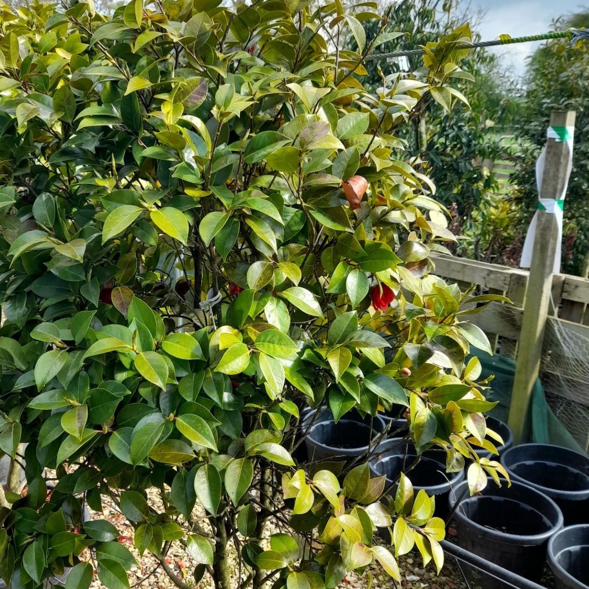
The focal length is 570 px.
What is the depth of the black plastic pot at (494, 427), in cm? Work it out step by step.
Edges: (487, 416), (487, 456)
True span: about 21.8 cm
Span in the image = 456 - 416 = 40 px
Distance from the camera = focal length * true span / span in the image = 570 * 21.8 / 40 = 310.6 cm
